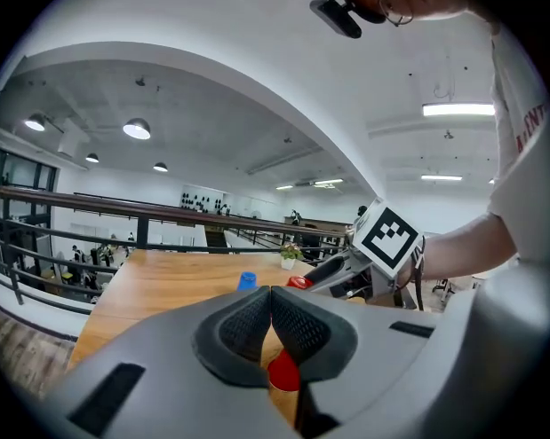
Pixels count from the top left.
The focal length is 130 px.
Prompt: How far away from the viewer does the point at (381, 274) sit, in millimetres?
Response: 125mm

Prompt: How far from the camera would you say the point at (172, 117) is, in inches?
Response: 98.2in

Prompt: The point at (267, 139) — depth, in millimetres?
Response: 3527mm

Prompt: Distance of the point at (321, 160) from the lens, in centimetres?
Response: 408.1cm

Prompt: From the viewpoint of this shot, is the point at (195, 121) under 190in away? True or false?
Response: true

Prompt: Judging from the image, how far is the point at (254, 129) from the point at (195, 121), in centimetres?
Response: 164.3cm

